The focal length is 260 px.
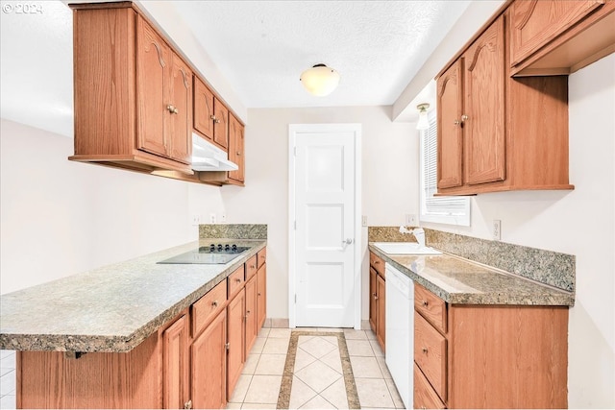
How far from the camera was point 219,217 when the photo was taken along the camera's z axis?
2.89 metres

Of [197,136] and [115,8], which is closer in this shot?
[115,8]

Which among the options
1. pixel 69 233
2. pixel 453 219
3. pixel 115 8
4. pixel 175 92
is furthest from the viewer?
pixel 69 233

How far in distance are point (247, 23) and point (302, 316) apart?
269cm

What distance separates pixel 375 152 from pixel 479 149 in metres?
1.54

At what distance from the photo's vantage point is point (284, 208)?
2.88 metres

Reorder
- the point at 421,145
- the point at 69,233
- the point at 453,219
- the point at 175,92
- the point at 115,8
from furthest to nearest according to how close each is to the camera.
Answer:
the point at 69,233
the point at 421,145
the point at 453,219
the point at 175,92
the point at 115,8

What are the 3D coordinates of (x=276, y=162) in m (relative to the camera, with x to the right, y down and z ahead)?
(-0.35, -0.47, 2.90)

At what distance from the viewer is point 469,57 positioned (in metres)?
1.42

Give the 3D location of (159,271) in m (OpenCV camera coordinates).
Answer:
(-0.86, 0.39, 1.50)

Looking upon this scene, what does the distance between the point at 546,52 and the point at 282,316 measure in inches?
114

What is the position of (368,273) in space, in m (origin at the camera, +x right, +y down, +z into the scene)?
(0.67, 0.75, 2.82)

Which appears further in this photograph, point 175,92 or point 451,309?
point 175,92

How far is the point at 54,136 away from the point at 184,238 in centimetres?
242

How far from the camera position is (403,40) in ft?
5.72

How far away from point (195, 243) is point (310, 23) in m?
2.24

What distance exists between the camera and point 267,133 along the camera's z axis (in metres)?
2.92

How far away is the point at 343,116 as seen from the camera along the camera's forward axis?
2.85 m

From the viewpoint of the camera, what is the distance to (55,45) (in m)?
1.59

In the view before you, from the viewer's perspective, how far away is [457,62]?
152 centimetres

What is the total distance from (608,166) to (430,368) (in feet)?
3.84

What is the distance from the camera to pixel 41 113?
2.72m

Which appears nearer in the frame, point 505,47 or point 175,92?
point 505,47
